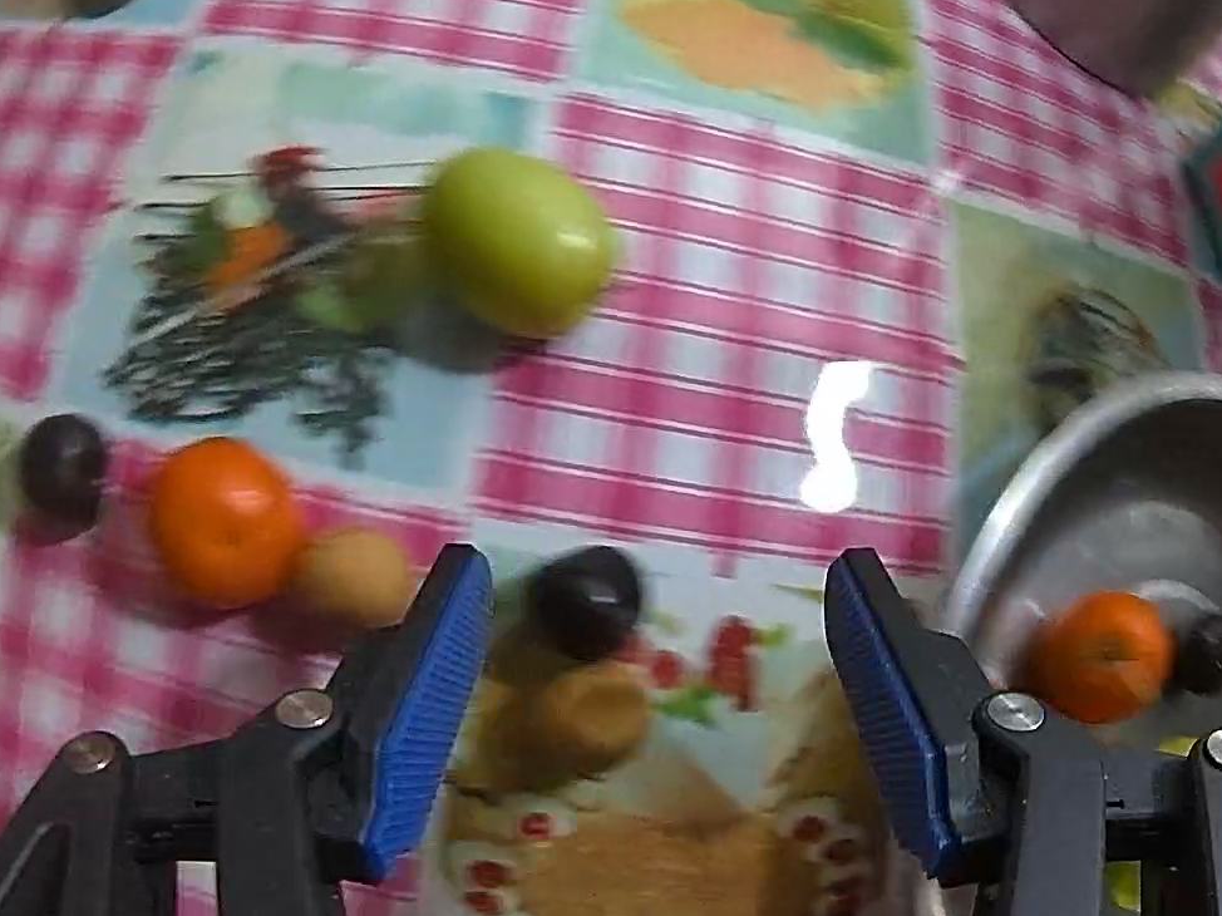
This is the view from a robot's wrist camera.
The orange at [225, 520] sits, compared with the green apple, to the left in the photo.
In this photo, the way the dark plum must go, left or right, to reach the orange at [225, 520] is left.
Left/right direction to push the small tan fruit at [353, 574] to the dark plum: right.
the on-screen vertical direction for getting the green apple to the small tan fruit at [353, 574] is down
